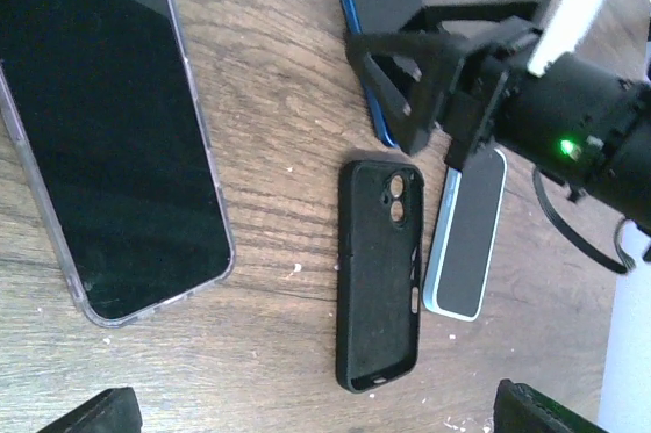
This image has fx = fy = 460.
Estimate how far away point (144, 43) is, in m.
0.188
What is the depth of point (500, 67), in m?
0.212
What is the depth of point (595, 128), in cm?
21.5
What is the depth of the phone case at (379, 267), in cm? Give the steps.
Real size ≈ 15.2 cm
Edges: (377, 386), (382, 162)
Size in the image = √((382 − 377)² + (386 − 162)²) = 224 px
Distance = focal length × real size / size in the image = 460 × 15.2 / 224 = 31.2 cm
